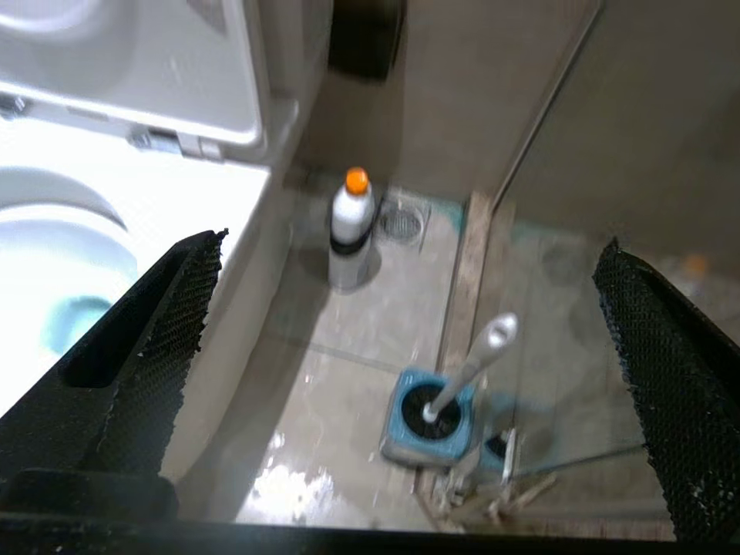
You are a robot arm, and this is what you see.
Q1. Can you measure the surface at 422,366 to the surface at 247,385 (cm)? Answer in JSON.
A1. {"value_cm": 29.1}

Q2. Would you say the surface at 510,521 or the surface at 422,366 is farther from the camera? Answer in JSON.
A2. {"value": "surface at 422,366"}

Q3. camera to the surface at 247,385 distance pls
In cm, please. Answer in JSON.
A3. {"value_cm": 80.0}

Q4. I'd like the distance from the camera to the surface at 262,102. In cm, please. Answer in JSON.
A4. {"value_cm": 42.5}

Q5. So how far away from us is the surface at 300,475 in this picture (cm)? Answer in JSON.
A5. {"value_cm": 74.9}

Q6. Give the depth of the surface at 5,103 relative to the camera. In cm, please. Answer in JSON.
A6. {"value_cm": 47.9}

